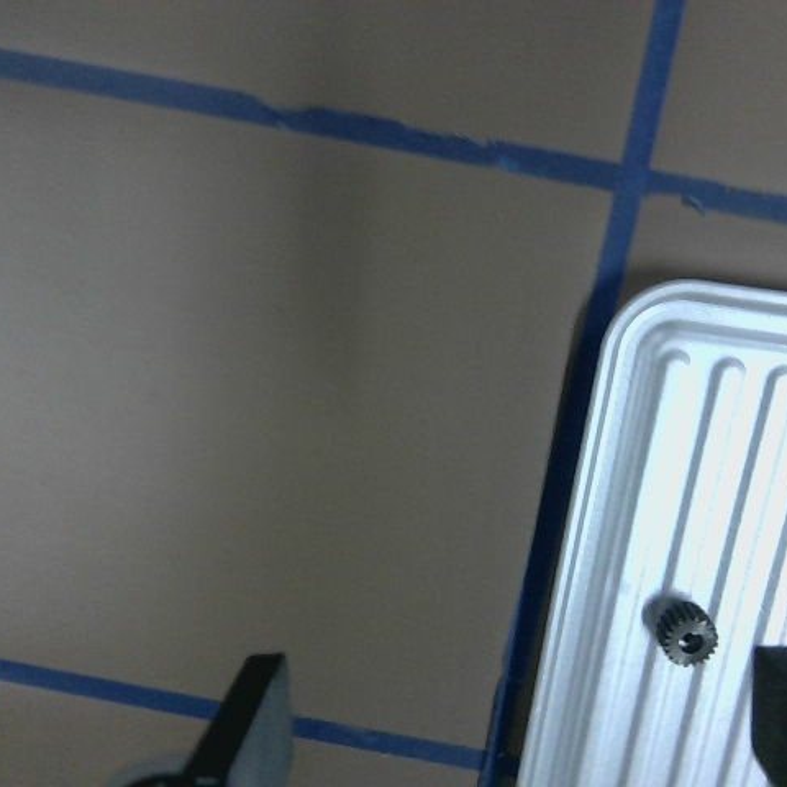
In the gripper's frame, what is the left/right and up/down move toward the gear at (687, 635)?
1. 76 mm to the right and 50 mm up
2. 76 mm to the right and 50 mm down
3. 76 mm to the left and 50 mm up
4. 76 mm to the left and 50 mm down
2.
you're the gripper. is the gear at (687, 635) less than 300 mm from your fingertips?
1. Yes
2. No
1.
